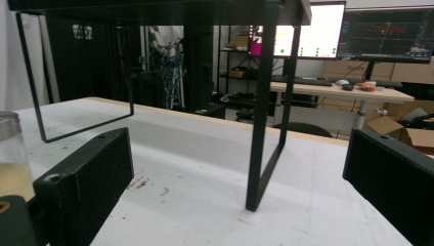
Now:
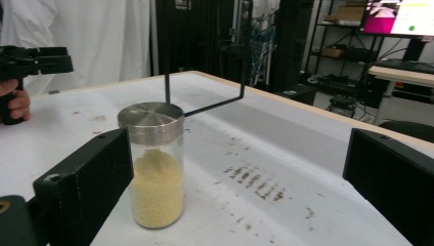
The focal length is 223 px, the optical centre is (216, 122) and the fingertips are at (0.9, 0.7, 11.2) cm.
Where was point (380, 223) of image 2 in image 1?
[220, 187]
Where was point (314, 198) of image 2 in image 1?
[173, 180]
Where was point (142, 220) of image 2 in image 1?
out of view
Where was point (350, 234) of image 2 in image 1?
[194, 198]
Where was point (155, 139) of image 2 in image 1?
out of view
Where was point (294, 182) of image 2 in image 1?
[159, 172]
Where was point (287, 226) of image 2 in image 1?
[142, 204]
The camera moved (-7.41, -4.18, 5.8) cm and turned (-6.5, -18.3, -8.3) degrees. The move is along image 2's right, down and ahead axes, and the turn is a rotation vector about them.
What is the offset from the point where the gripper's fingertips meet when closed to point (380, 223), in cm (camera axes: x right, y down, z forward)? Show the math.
Match in image 1: (220, 187)
Lens distortion: small
Without the rotation = (220, 187) rotated by (6.5, 18.3, 8.3) degrees = (285, 168)
Parallax in x = 285 - 380 = -95 px
Pixels from centre = 285 - 216 = 69 px
Depth = (focal length × move right - pixels from centre × move ahead) / parallax = (223 × (-7.41) - 69 × 5.8) / (-95) = (-1652.43 - 400.2) / (-95) = -2052.63 / (-95) = 21.6 cm
Right of the camera ≈ 16.0 cm
Down from the camera ≈ 9.9 cm
From the fingertips = (right, down, depth) - fingertips = (16.0, 9.9, 21.6) - (0.9, 0.7, 11.2) = (15.1, 9.2, 10.4) cm
Between the fingers? no
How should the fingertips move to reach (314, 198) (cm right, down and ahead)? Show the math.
Match in image 1: (173, 180)
Lens distortion: small
Without the rotation = (173, 180) rotated by (6.5, 18.3, 8.3) degrees = (239, 151)
Parallax in x = 239 - 314 = -75 px
Pixels from centre = 239 - 216 = 23 px
Depth = (focal length × move right - pixels from centre × move ahead) / parallax = (223 × (-7.41) - 23 × 5.8) / (-75) = (-1652.43 - 133.4) / (-75) = -1785.83 / (-75) = 23.8 cm
Right of the camera = (x - centre x) × depth / focal length = (314 - 216) × 23.8 / 223 = 10.5 cm
Down from the camera = (y - centre y) × depth / focal length = (198 - 122) × 23.8 / 223 = 8.1 cm
From the fingertips = (right, down, depth) - fingertips = (10.5, 8.1, 23.8) - (0.9, 0.7, 11.2) = (9.6, 7.4, 12.6) cm
Between the fingers? no
